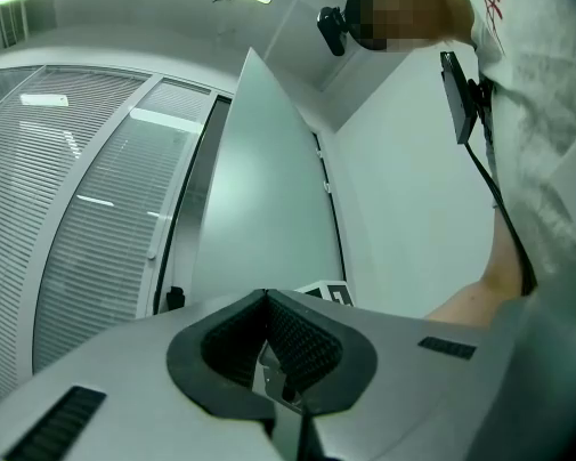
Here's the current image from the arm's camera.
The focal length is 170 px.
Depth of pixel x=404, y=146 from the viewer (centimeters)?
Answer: 93.7 cm
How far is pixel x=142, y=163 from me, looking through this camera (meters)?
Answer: 0.544 m
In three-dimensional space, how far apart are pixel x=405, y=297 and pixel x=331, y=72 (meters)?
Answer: 2.720 m
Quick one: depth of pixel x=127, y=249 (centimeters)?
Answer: 44.7 cm
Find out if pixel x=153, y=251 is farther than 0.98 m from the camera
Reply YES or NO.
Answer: NO
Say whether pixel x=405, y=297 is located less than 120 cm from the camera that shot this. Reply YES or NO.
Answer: YES
